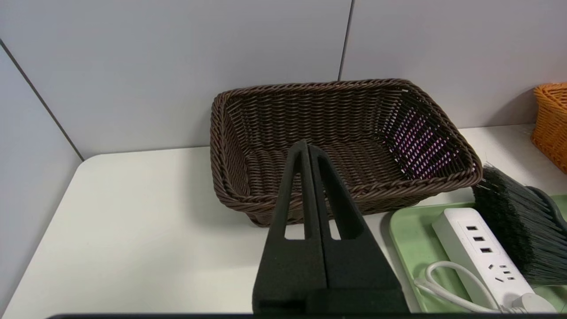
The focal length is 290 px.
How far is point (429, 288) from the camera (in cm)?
28.2
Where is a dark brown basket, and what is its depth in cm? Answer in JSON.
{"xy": [345, 133], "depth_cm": 46.1}
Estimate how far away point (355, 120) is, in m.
0.451
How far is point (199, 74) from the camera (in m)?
0.382
